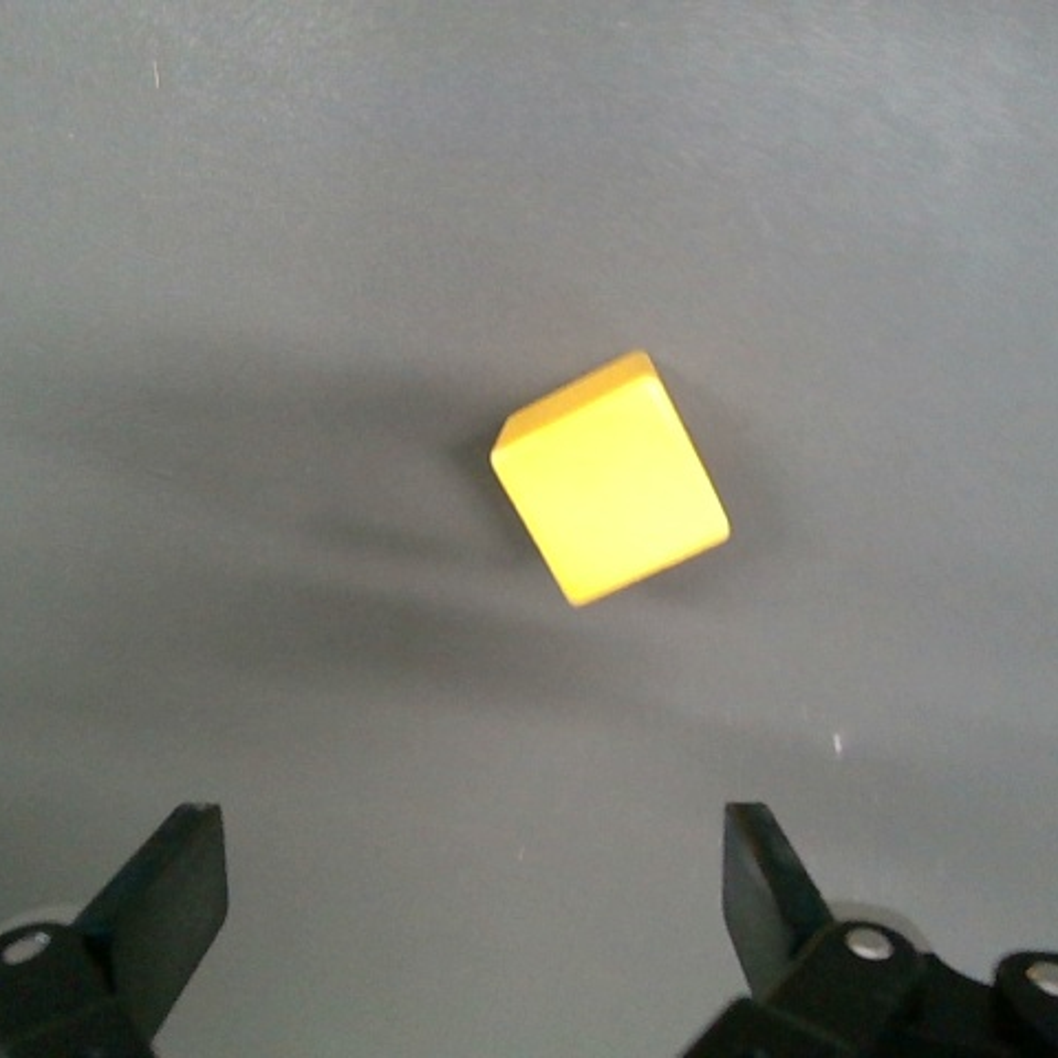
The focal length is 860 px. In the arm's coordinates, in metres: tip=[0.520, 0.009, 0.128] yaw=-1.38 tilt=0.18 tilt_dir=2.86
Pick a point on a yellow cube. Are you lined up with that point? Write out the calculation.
Yellow cube: at (598, 463)
Where the gripper would land: (509, 598)
Offset right in the picture ~ 0.028 m
Offset up in the picture ~ 0.057 m
Picture right, in the arm's axes = (cos(yaw), sin(yaw)) = (cos(-1.38), sin(-1.38)) = (0.190, -0.982)
Picture up, in the arm's axes = (-sin(yaw), cos(yaw)) = (0.982, 0.190)
Move = offset right * picture right + offset up * picture up = 0.028 * (0.190, -0.982) + 0.057 * (0.982, 0.190) = (0.061, -0.017) m
Goal = tip + move = (0.520, 0.009) + (0.061, -0.017) = (0.581, -0.008) m
Length of the move = sqrt(0.061**2 + (-0.017)**2) = 0.063 m
Lined up (within 0.02 m)? 0.063 >= 0.02, so no
